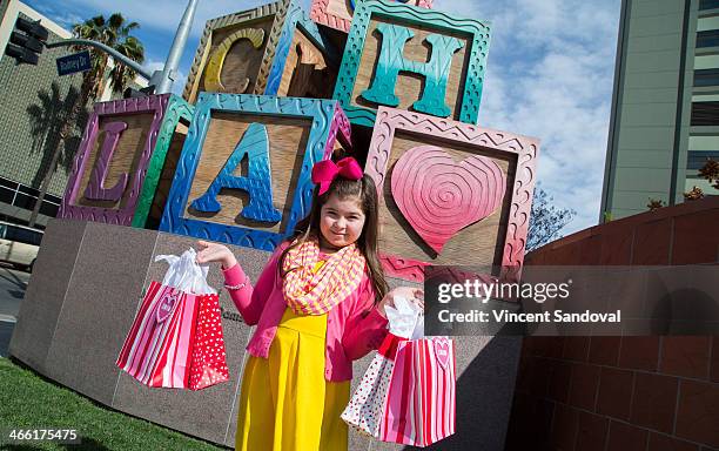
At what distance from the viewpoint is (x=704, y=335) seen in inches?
86.6

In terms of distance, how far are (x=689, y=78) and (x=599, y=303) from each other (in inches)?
899

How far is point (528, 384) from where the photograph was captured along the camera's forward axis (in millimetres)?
4156

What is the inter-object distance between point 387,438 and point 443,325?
57 cm

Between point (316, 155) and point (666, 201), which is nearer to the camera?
point (316, 155)

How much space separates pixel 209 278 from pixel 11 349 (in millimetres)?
2730

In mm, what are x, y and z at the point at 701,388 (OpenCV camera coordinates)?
(1463, 695, 2135)

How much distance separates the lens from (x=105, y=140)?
493cm

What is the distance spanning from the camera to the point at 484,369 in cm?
350

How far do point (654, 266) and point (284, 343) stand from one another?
6.59ft

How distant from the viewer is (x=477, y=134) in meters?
3.96

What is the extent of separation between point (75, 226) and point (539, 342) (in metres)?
4.35

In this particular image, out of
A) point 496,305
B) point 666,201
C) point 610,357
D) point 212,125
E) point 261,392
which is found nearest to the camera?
point 261,392

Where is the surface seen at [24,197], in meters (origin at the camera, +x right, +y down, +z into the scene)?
(-16.07, -1.32, 23.94)

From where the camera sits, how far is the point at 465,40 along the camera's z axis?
4.86 metres

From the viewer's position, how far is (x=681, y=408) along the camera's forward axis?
223cm

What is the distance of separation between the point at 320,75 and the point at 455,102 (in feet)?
5.70

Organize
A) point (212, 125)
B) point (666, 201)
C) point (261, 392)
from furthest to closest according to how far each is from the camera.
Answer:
point (666, 201)
point (212, 125)
point (261, 392)

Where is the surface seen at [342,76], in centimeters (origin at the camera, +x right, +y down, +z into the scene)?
(-16, -141, 474)

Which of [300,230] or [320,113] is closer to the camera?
[300,230]

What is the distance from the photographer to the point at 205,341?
89.6 inches

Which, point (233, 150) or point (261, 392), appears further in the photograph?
point (233, 150)

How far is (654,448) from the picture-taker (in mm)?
2357
